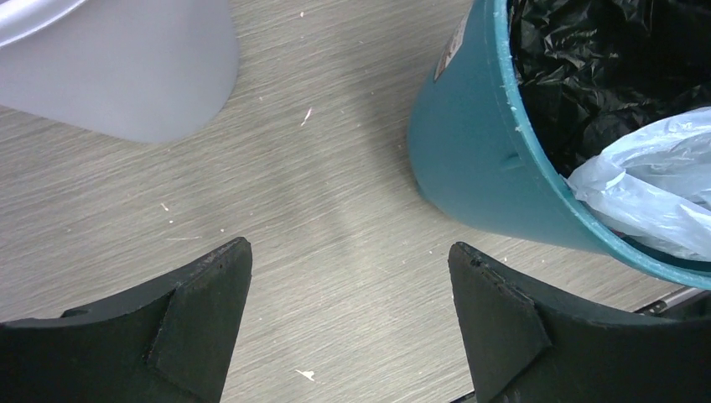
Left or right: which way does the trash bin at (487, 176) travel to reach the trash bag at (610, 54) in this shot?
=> Right.
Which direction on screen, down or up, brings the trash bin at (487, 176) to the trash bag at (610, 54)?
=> Up.
